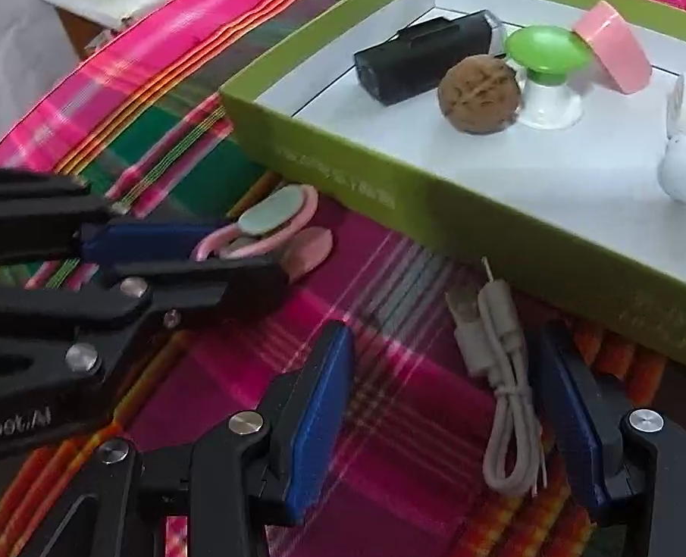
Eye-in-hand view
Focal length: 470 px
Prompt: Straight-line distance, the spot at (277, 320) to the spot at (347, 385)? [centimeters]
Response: 4.1 cm

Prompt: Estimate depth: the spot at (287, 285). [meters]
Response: 0.141 m

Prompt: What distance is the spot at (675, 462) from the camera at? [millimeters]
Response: 59 mm

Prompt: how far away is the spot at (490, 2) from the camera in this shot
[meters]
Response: 0.201 m

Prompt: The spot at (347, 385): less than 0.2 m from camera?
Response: Yes

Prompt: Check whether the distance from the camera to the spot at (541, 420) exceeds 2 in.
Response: Yes

